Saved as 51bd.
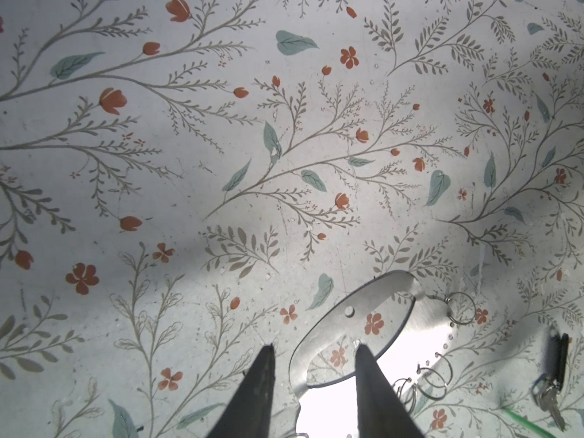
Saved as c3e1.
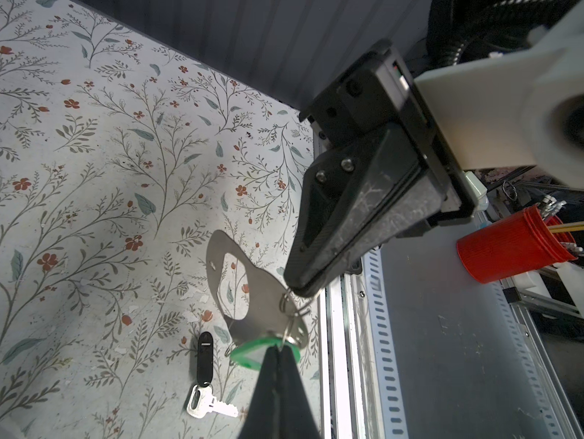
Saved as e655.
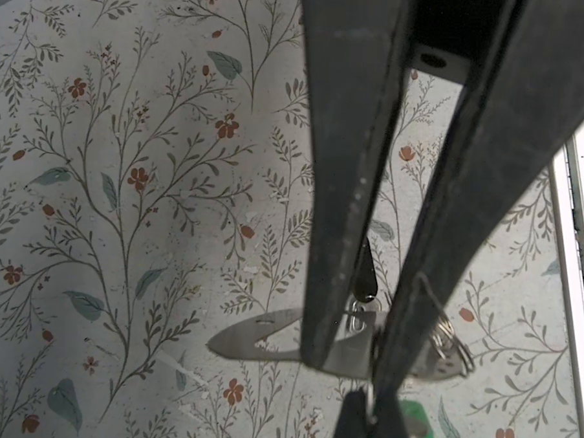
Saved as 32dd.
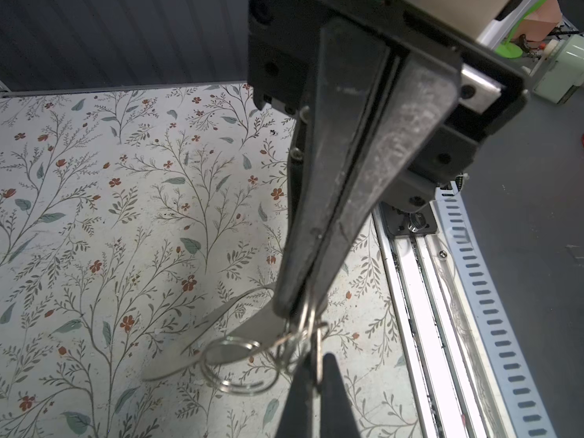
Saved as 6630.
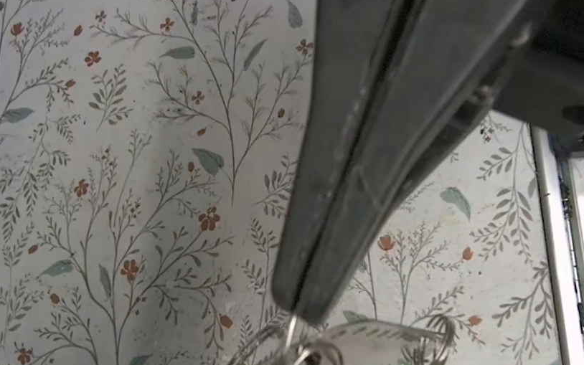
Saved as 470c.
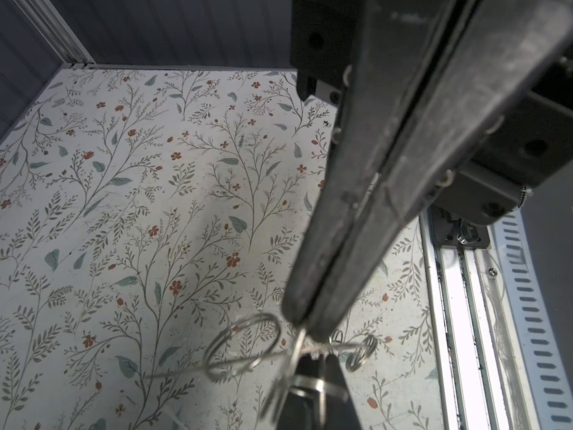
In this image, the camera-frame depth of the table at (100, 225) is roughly 16.6 inches.
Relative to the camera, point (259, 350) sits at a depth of 12.2 inches.
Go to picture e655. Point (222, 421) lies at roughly 12.7 inches from the camera.
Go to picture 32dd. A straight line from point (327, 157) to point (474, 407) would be 12.8 inches long.
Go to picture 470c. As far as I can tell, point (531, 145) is 3.1 inches from the camera.
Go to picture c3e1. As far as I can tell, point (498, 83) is 3.7 inches from the camera.
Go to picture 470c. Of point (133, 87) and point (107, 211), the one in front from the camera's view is point (107, 211).
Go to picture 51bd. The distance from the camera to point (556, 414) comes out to 8.2 inches.
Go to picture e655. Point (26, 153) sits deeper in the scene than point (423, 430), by 3.1 inches.
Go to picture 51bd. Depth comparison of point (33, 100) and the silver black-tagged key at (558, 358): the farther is the silver black-tagged key at (558, 358).
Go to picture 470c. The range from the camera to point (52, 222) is 17.1 inches.
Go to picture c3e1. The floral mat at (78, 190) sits 10.7 inches from the camera.
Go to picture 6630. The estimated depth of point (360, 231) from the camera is 3.4 inches.
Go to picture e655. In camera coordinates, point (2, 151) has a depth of 15.0 inches.
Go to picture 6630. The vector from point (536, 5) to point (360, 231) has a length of 1.8 inches.
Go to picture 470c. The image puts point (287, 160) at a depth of 17.0 inches.
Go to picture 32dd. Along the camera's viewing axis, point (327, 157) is 2.9 inches out.
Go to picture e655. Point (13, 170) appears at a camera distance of 14.8 inches.
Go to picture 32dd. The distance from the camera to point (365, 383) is 10.9 inches.
